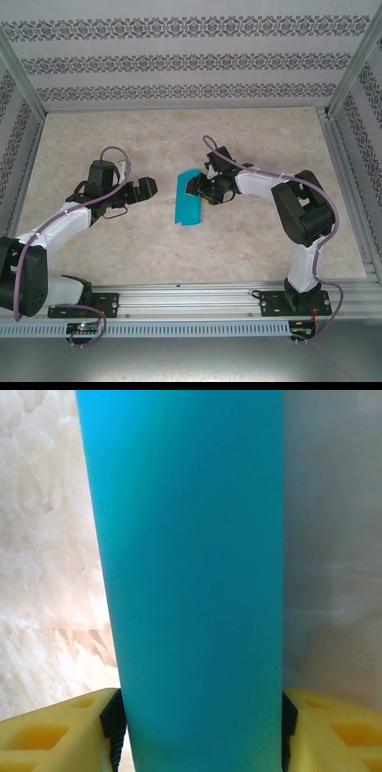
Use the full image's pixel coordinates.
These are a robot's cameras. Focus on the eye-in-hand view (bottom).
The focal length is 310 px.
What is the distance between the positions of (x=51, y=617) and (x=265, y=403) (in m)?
0.18

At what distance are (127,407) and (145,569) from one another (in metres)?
0.03

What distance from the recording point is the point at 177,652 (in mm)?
74

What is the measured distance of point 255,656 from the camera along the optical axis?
0.245 ft

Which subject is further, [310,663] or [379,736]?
[310,663]

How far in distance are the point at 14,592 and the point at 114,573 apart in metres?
0.18

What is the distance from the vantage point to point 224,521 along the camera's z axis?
65mm

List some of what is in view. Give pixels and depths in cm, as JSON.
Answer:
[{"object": "paper", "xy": [198, 573], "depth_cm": 6.8}]

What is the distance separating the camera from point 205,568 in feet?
0.22

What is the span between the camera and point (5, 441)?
0.17 metres

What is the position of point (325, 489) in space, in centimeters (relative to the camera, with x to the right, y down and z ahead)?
(3.2, -2.2, 7.5)

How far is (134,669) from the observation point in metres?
0.08

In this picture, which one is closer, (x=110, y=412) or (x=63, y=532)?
(x=110, y=412)

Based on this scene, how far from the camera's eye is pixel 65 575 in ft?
0.55

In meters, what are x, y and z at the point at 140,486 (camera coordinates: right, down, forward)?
(-0.011, -0.020, 0.066)

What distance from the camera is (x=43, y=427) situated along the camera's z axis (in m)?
0.14

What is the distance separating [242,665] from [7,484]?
175 millimetres

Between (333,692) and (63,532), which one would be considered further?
(63,532)
